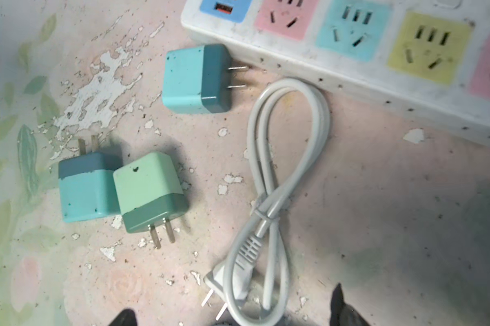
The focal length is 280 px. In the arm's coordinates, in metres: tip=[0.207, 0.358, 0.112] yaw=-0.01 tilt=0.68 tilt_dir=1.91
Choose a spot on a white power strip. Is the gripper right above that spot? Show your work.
White power strip: pixel (469, 45)
Where the gripper would land: (266, 270)
Gap right in the picture ≈ 0.116 m
Gap up in the picture ≈ 0.120 m
Picture right, in the arm's axes = (cos(yaw), sin(yaw)) = (cos(-0.01), sin(-0.01)) = (1.000, -0.010)
Picture up, in the arm's axes = (-sin(yaw), cos(yaw)) = (0.010, 1.000)
Move = gap right × picture right + gap up × picture up = 0.116 × (1.000, -0.010) + 0.120 × (0.010, 1.000) = (0.117, 0.119) m
New position = tip + move = (0.207, 0.358) + (0.117, 0.119) = (0.324, 0.477) m
Distance to move = √(0.117² + 0.119²) = 0.167 m
Lined up (within 0.02 m)? 0.167 ≥ 0.02, so no
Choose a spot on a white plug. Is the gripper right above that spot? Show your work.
White plug: pixel (251, 247)
Where the gripper would land: (266, 270)
Gap right in the picture ≈ -0.009 m
Gap up in the picture ≈ 0.013 m
Picture right, in the arm's axes = (cos(yaw), sin(yaw)) = (cos(-0.01), sin(-0.01)) = (1.000, -0.010)
Picture up, in the arm's axes = (-sin(yaw), cos(yaw)) = (0.010, 1.000)
Move = gap right × picture right + gap up × picture up = -0.009 × (1.000, -0.010) + 0.013 × (0.010, 1.000) = (-0.009, 0.013) m
New position = tip + move = (0.207, 0.358) + (-0.009, 0.013) = (0.198, 0.371) m
Distance to move = √((-0.009)² + 0.013²) = 0.016 m
Lined up (within 0.02 m)? 0.016 < 0.02, so yes
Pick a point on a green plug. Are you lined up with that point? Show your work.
Green plug: pixel (154, 202)
Where the gripper would land: (266, 270)
Gap right in the picture ≈ -0.075 m
Gap up in the picture ≈ 0.040 m
Picture right, in the arm's axes = (cos(yaw), sin(yaw)) = (cos(-0.01), sin(-0.01)) = (1.000, -0.010)
Picture up, in the arm's axes = (-sin(yaw), cos(yaw)) = (0.010, 1.000)
Move = gap right × picture right + gap up × picture up = -0.075 × (1.000, -0.010) + 0.040 × (0.010, 1.000) = (-0.075, 0.041) m
New position = tip + move = (0.207, 0.358) + (-0.075, 0.041) = (0.132, 0.399) m
Distance to move = √((-0.075)² + 0.041²) = 0.085 m
Lined up (within 0.02 m)? 0.085 ≥ 0.02, so no
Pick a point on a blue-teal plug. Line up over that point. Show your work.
Blue-teal plug: pixel (85, 172)
Where the gripper would land: (266, 270)
Gap right in the picture ≈ -0.133 m
Gap up in the picture ≈ 0.062 m
Picture right, in the arm's axes = (cos(yaw), sin(yaw)) = (cos(-0.01), sin(-0.01)) = (1.000, -0.010)
Picture up, in the arm's axes = (-sin(yaw), cos(yaw)) = (0.010, 1.000)
Move = gap right × picture right + gap up × picture up = -0.133 × (1.000, -0.010) + 0.062 × (0.010, 1.000) = (-0.132, 0.063) m
New position = tip + move = (0.207, 0.358) + (-0.132, 0.063) = (0.075, 0.421) m
Distance to move = √((-0.132)² + 0.063²) = 0.146 m
Already lined up (within 0.02 m)? 0.146 ≥ 0.02, so no
